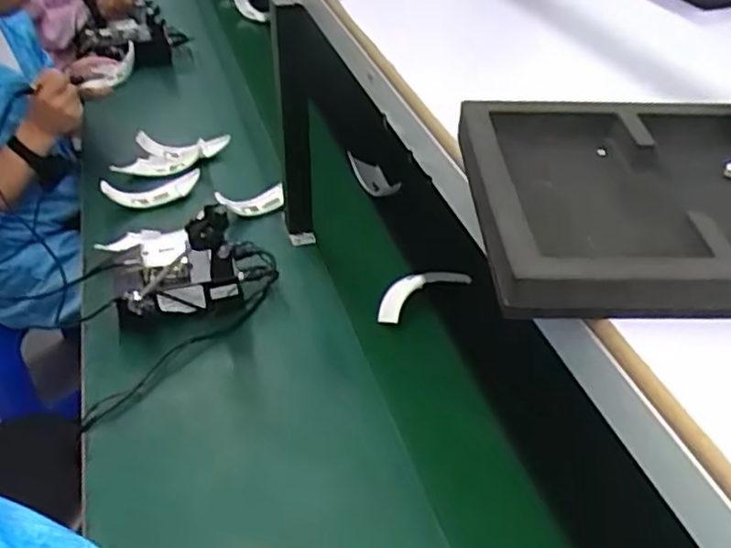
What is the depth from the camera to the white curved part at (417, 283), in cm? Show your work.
Edges: (377, 322), (464, 273)
Real size across the view ≈ 15.8 cm
Size in the image = sqrt((464 - 377)^2 + (322 - 273)^2) = 100 px
Focal length ≈ 680 px
Distance from the camera = focal length * real size / size in the image = 680 * 15.8 / 100 = 107.4 cm
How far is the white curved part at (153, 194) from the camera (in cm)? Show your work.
Edges: (101, 191), (199, 179)
Real size across the view ≈ 18.6 cm
Size in the image = sqrt((199 - 101)^2 + (191 - 179)^2) = 99 px
Distance from the camera = focal length * real size / size in the image = 680 * 18.6 / 99 = 127.8 cm
